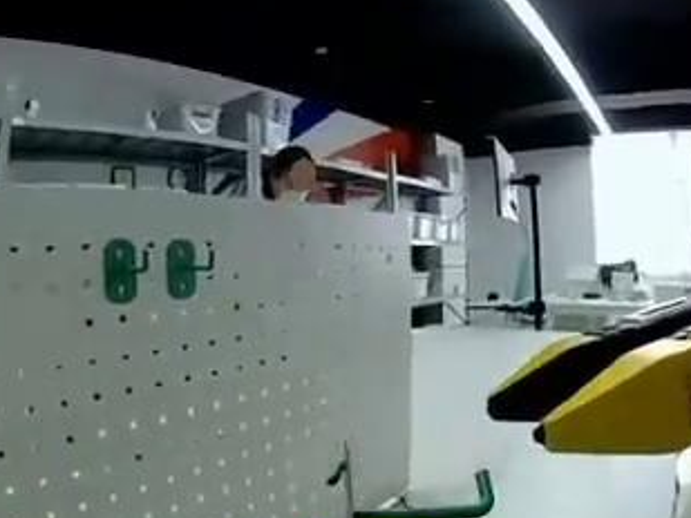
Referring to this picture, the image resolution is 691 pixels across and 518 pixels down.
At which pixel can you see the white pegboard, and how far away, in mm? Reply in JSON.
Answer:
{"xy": [39, 432], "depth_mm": 243}

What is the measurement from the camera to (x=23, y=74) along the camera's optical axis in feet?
7.17

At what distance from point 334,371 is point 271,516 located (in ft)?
0.52

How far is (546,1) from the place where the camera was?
2896 mm

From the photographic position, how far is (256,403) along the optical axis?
0.39 metres

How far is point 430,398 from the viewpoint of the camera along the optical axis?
3.422 feet

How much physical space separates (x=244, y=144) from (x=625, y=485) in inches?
105.11

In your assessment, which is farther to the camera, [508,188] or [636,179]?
[636,179]

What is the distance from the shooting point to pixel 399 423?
56.4 cm

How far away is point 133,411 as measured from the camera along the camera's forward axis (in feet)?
0.98

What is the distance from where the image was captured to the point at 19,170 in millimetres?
2175

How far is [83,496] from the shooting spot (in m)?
0.26

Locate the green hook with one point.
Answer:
(432, 514)

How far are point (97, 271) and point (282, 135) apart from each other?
117.88 inches

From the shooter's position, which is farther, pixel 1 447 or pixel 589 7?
pixel 589 7

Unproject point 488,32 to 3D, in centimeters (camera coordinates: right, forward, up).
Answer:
(115.4, 342.0, 186.4)

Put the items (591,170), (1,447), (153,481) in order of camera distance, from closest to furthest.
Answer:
(1,447) < (153,481) < (591,170)

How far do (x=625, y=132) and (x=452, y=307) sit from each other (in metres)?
3.28

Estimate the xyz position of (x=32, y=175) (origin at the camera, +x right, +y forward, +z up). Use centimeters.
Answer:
(-176.9, 224.8, 52.3)
